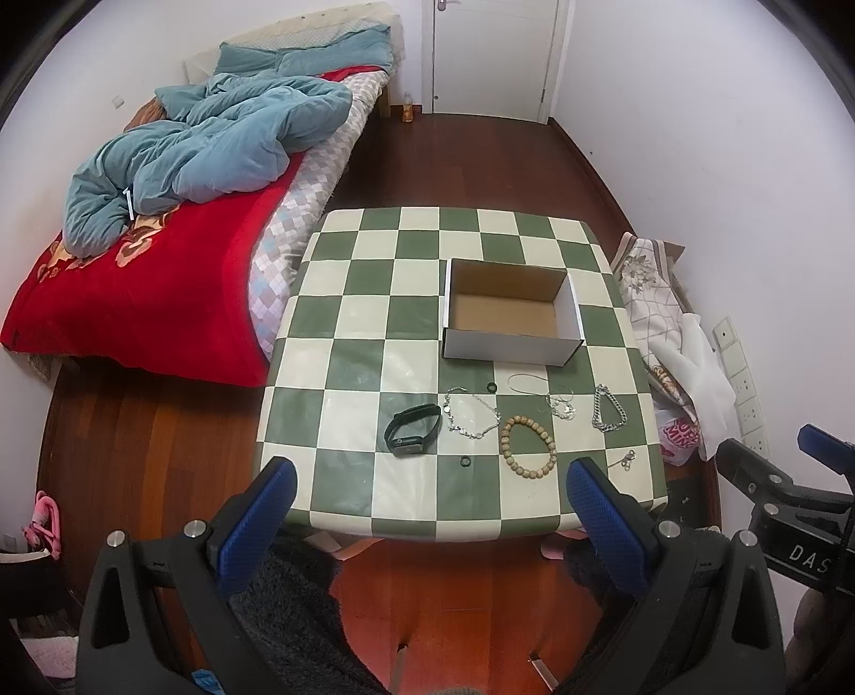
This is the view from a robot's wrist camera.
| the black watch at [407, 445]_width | 7.1 cm |
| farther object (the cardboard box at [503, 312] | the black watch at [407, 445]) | The cardboard box |
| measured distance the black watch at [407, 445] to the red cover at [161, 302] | 57.8 cm |
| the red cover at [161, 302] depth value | 49.2 cm |
